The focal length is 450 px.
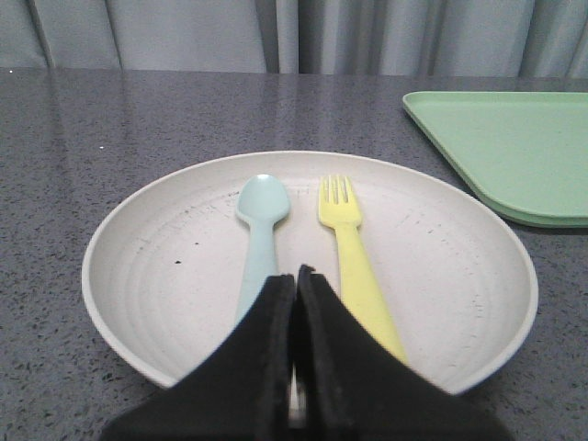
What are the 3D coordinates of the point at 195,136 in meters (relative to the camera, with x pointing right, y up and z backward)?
(-0.089, 0.057, -0.402)

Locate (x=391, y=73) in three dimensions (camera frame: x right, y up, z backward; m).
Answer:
(0.137, 0.179, -0.638)

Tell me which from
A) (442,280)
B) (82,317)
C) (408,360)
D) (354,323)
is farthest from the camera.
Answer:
(442,280)

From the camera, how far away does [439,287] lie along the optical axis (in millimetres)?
223

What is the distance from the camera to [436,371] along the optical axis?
0.174m

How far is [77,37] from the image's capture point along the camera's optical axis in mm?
586

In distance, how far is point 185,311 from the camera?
20.3 centimetres

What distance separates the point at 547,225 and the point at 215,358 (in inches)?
10.01

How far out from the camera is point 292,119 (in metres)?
0.449

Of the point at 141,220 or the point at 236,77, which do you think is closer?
the point at 141,220

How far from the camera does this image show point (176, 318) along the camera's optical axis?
0.199 metres

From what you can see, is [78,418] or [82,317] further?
[82,317]

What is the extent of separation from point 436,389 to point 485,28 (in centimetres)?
64.9

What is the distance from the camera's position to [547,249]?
259 mm

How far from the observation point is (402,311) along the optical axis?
20.8 centimetres

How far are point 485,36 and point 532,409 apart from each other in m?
0.569

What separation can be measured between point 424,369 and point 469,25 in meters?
0.567

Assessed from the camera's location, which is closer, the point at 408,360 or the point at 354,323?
the point at 354,323

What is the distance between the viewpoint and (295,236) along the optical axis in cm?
25.6

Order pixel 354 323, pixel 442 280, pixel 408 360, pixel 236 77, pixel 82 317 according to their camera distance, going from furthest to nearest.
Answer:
pixel 236 77, pixel 442 280, pixel 82 317, pixel 408 360, pixel 354 323

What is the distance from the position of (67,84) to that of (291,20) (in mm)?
291

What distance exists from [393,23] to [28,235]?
0.519 meters

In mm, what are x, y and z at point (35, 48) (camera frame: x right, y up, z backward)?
(-339, 198, -594)
